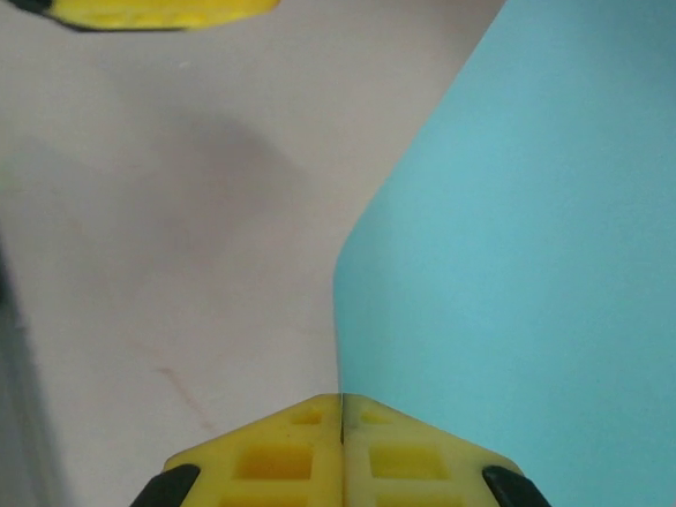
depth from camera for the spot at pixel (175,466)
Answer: Roughly 64 mm.
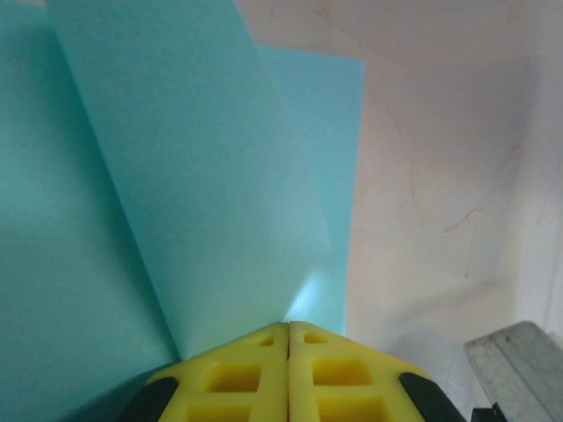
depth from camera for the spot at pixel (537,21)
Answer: Roughly 179 mm.
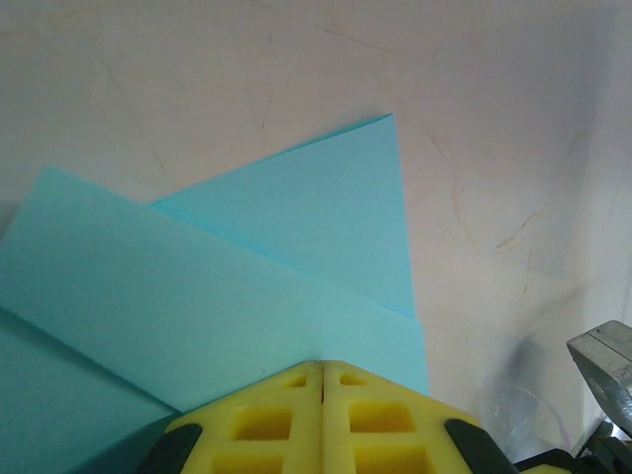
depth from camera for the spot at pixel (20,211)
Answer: Roughly 50 mm.
